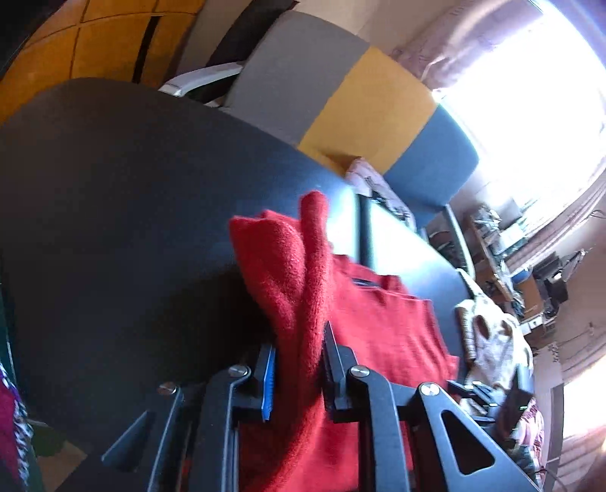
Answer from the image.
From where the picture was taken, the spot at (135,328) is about 15.5 cm away.
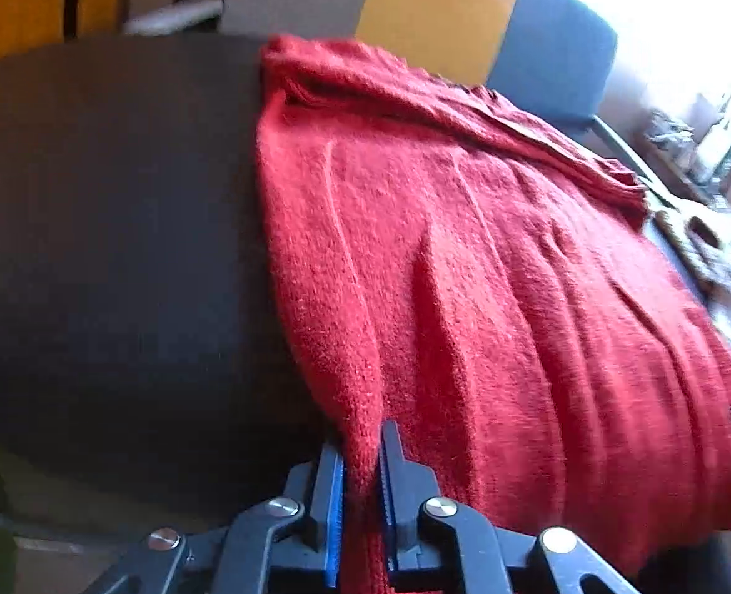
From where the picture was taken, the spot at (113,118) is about 22.6 cm away.
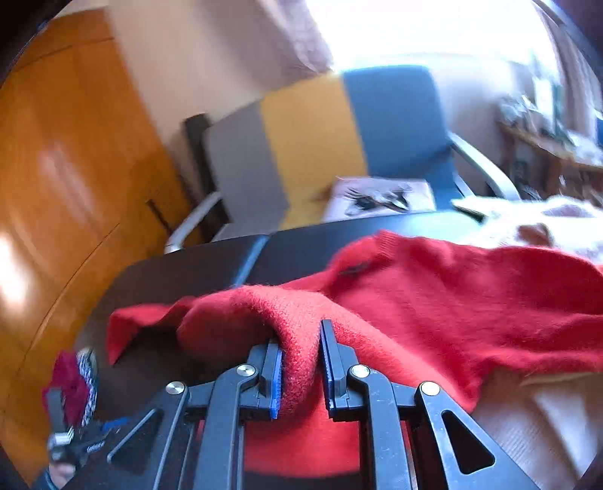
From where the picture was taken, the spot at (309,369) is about 9.0 cm away.
